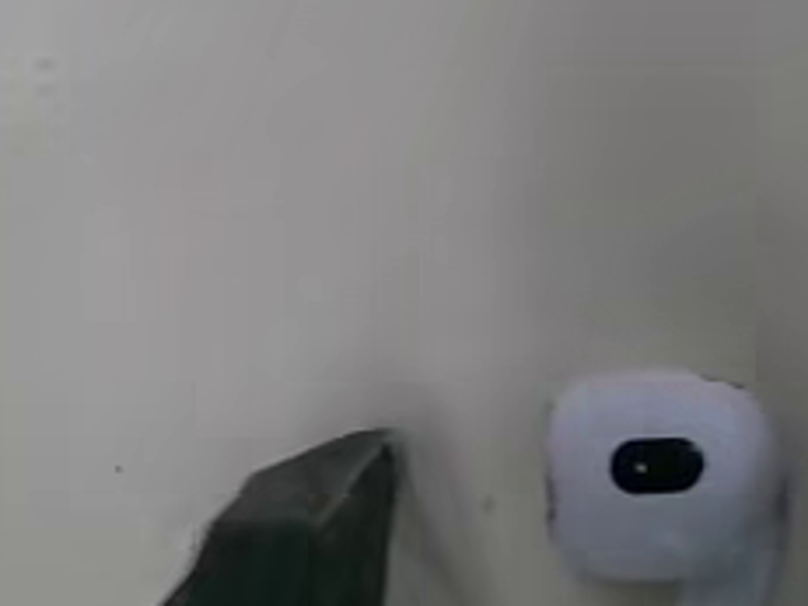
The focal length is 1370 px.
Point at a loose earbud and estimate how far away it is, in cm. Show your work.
Location: (662, 502)
Endpoints: (564, 567), (774, 567)
Apparent span = 774 - 564 = 210 px
Physical span: about 1.6 cm
Distance from the camera = focal length * physical span / apparent span = 1370 * 1.6 / 210 = 10.4 cm
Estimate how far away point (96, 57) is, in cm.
9.9
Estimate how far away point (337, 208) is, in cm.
10.1
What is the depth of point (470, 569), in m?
0.10
